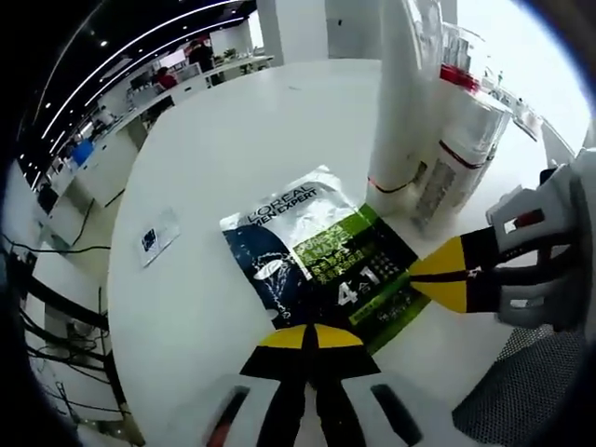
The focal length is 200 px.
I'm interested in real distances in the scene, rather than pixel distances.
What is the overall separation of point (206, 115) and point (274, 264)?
461 millimetres

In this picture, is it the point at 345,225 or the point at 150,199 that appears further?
the point at 150,199

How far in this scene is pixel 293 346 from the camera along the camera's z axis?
0.08 m

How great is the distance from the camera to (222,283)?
5.64 inches

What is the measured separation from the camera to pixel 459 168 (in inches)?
3.32

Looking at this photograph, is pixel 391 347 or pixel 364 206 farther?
pixel 364 206

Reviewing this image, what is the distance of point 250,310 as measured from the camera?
0.13 m

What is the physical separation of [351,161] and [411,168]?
9.9 centimetres

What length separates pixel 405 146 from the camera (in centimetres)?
10.0

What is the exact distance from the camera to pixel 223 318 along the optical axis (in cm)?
12.8

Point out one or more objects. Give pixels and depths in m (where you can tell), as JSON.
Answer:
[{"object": "white round table", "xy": [214, 140], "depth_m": 0.278}, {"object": "small card", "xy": [159, 237], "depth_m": 0.177}, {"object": "clear red-banded bottle", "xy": [461, 154]}, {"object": "tall white bottle", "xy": [402, 101], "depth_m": 0.077}]

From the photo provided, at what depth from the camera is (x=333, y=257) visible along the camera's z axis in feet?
0.47

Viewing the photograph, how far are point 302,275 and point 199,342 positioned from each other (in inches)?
3.84

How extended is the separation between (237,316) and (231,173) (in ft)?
0.54

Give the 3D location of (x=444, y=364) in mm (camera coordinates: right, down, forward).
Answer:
(98, 92, 92)

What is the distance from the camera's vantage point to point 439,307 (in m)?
0.12

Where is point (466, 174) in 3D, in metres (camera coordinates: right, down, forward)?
(0.095, -0.036, 0.085)

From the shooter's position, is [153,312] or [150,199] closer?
[153,312]
